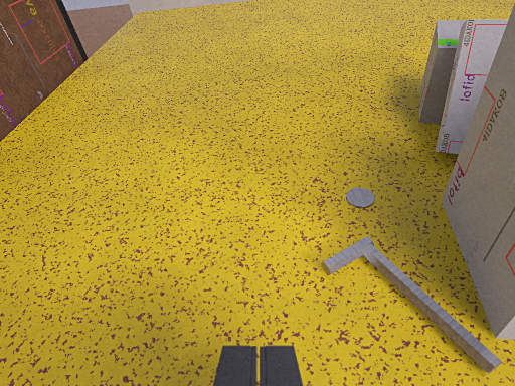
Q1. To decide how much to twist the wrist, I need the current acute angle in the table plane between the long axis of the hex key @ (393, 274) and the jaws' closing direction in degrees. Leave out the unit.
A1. 60

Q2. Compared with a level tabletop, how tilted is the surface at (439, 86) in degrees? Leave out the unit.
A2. 90

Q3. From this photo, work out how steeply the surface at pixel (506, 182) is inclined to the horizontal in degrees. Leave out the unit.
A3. 90

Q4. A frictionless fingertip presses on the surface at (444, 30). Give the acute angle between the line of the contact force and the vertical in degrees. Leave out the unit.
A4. 0

